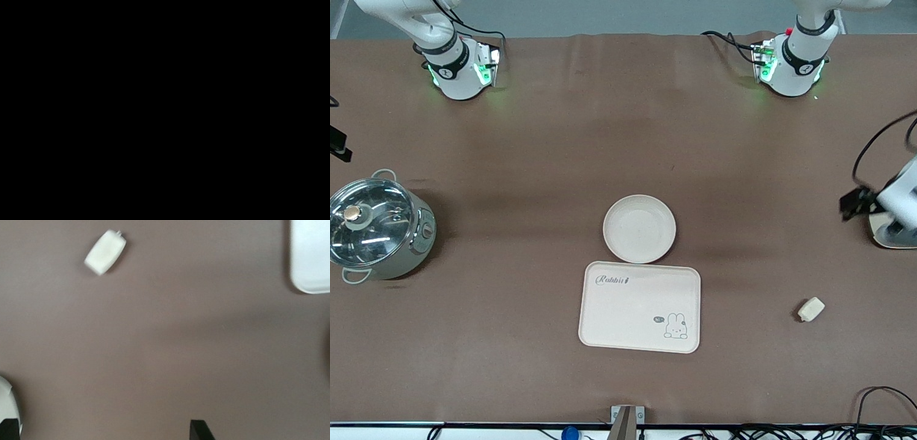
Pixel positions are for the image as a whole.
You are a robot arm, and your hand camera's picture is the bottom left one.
(1) How far ahead of the fingertips is the bun at pixel (105, 253), measured along the gripper's pointing direction?
(A) 28 centimetres (B) 52 centimetres
Solution: A
